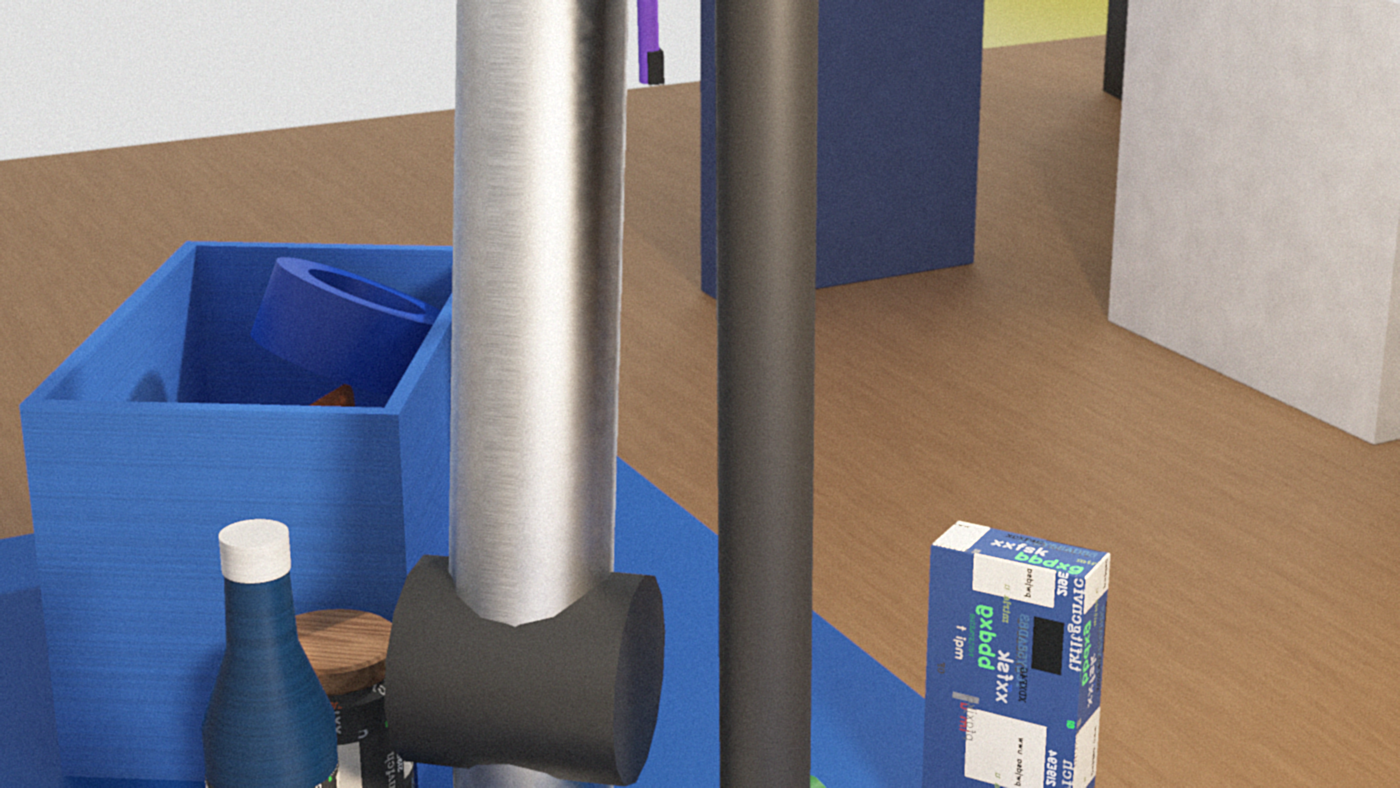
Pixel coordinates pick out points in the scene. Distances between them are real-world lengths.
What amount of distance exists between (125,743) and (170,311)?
0.289m

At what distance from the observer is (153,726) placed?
1229 mm

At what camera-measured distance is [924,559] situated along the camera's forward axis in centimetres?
327.4

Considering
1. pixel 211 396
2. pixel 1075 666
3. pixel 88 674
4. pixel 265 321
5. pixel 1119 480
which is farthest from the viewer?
pixel 1119 480

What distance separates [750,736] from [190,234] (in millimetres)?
4099

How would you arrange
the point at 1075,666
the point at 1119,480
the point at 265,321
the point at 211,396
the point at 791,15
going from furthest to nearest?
1. the point at 1119,480
2. the point at 211,396
3. the point at 265,321
4. the point at 1075,666
5. the point at 791,15

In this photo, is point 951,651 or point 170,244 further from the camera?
point 170,244

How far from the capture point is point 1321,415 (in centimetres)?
378.6

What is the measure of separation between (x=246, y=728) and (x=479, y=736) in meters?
0.110

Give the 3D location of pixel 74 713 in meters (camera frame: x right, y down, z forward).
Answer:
(-0.343, 0.175, 1.230)

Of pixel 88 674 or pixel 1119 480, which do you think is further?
pixel 1119 480

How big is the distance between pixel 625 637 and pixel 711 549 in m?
0.498

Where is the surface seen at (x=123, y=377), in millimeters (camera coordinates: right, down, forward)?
(-335, -10, 1303)

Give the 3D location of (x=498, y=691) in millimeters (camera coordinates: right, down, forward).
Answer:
(-92, 137, 1029)

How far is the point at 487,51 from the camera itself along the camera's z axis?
990 millimetres

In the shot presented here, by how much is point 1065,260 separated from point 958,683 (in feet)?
11.828

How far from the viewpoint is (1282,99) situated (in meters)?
3.746

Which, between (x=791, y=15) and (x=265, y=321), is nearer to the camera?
(x=791, y=15)

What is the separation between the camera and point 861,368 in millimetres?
4046

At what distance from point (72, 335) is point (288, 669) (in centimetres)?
339.7

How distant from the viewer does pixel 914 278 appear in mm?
4551

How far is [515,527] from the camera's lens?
102.4 centimetres

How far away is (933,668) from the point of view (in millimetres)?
1145
